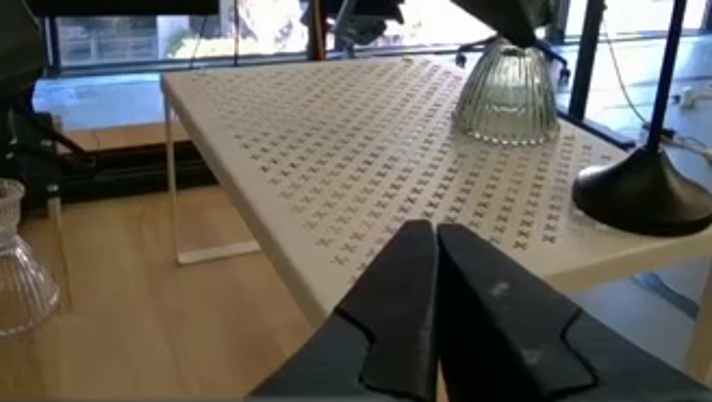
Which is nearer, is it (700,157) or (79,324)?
(79,324)

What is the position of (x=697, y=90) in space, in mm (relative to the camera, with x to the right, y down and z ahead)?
(1896, -613, 3788)

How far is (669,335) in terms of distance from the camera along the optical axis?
1.92 metres

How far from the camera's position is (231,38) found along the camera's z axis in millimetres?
3839

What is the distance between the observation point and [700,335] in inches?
15.39

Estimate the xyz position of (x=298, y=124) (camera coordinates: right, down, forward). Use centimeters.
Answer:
(-3.5, -4.7, 42.8)

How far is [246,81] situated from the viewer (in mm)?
496

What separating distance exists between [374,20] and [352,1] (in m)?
0.18

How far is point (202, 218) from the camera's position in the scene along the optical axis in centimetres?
63.8

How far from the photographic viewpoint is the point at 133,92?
11.005 ft

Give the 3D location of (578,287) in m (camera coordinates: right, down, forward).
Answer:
(0.094, 0.036, 0.298)

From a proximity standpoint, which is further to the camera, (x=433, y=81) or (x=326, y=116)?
(x=433, y=81)

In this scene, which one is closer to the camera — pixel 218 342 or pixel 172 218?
pixel 218 342

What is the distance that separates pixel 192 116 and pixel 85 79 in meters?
3.31

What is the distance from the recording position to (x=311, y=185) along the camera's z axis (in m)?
0.35

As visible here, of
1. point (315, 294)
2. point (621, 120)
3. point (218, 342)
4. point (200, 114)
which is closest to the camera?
point (315, 294)

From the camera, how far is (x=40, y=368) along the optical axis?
45.6 centimetres

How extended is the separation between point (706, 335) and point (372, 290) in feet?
1.20

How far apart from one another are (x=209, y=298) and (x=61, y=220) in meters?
0.18

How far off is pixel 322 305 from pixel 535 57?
9.18 inches

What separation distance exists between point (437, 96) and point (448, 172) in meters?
0.13

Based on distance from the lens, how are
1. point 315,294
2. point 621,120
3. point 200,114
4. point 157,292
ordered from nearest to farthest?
point 315,294 < point 200,114 < point 157,292 < point 621,120

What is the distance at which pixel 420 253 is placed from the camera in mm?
92
